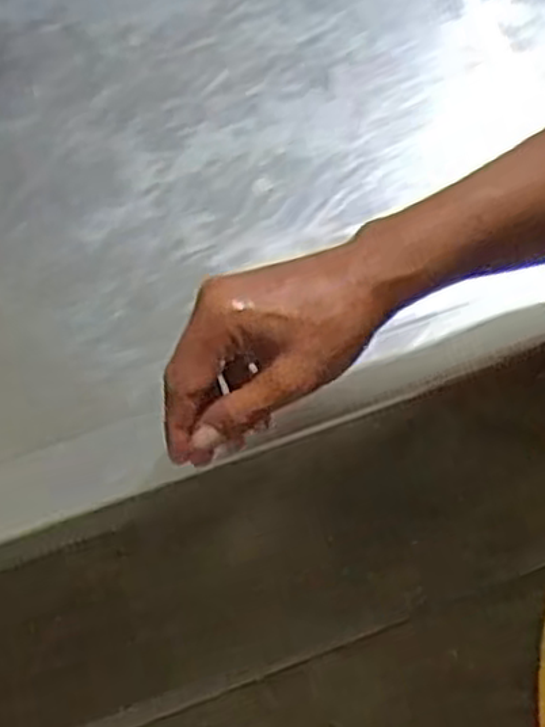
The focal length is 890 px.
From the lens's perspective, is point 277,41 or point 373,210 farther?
point 277,41

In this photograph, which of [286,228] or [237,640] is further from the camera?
[237,640]

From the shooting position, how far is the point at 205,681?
1.068 m

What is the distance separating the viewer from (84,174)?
66.2cm

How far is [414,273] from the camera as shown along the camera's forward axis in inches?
17.04

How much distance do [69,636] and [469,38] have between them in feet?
2.425

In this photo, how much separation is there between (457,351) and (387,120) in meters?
0.208

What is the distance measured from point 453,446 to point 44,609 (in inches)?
19.62

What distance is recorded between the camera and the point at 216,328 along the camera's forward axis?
42.4 cm

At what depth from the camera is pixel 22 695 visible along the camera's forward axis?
992mm

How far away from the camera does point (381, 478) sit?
1.070 m

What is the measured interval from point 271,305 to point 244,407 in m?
0.054

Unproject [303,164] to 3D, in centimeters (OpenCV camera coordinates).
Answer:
(2.4, -14.2, 63.4)

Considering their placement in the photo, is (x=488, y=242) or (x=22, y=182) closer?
(x=488, y=242)

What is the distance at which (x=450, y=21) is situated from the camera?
68.4cm

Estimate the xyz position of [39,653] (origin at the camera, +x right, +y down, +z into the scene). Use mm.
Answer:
(-242, 308, 989)

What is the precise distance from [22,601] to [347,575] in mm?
373

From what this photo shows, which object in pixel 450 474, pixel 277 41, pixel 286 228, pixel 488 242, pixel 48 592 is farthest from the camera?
pixel 450 474

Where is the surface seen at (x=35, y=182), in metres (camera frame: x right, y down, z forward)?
(-0.166, -0.130, 0.664)

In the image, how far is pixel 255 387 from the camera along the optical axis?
439 mm

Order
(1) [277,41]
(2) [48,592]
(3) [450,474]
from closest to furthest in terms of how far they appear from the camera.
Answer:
1. (1) [277,41]
2. (2) [48,592]
3. (3) [450,474]

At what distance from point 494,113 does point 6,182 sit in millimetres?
357

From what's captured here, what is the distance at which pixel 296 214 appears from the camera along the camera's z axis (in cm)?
62.1
